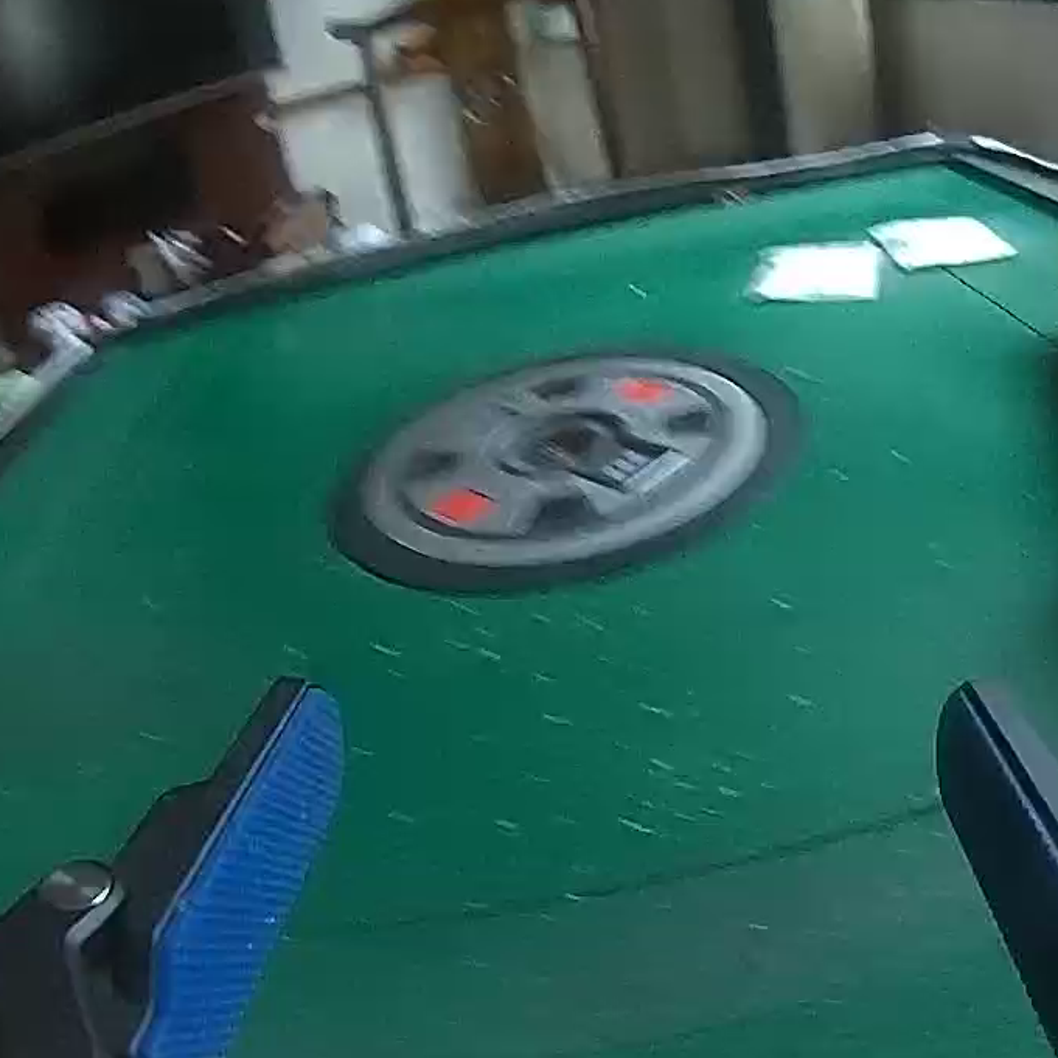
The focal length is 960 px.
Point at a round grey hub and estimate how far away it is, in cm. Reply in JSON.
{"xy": [564, 462], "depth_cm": 46.1}
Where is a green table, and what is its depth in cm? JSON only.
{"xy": [182, 626], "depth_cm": 38.2}
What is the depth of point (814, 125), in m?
2.326
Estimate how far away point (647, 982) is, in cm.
21.0
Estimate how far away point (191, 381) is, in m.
0.668
